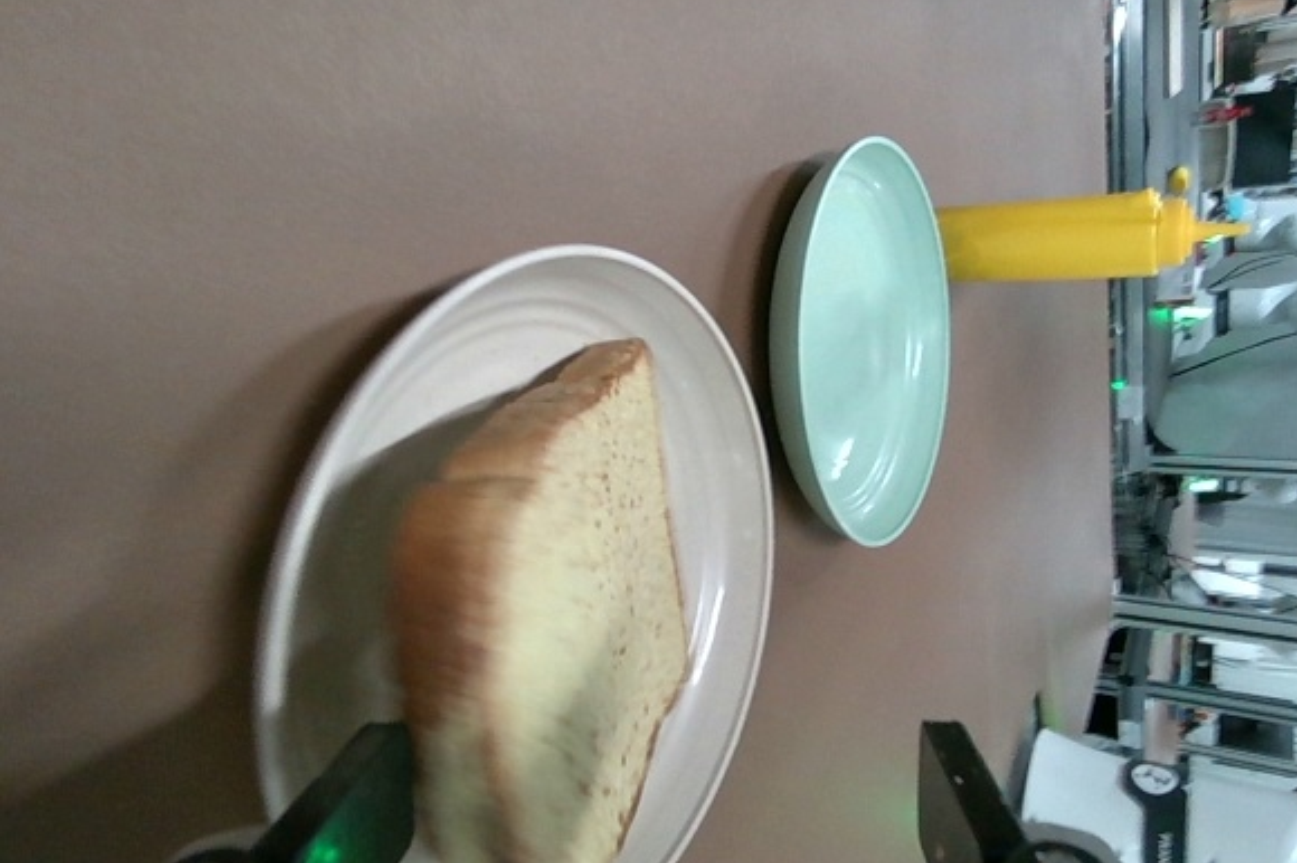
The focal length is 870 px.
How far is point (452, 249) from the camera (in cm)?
23.2
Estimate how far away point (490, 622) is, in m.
0.16
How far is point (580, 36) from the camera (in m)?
0.27
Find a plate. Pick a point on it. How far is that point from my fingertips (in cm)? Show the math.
Where the fingertips would meet: at (668, 739), depth ≈ 16.4 cm
Plate: at (862, 285), depth ≈ 45.6 cm
Ahead = object depth - fingertip depth = 45.6 - 16.4 = 29.2 cm
Right of the fingertips ≈ 8.3 cm
Down from the fingertips ≈ -12.9 cm
Straight-line distance = √(ahead² + right² + down²) = √(29.2² + 8.3² + (-12.9)²) = 33.0 cm
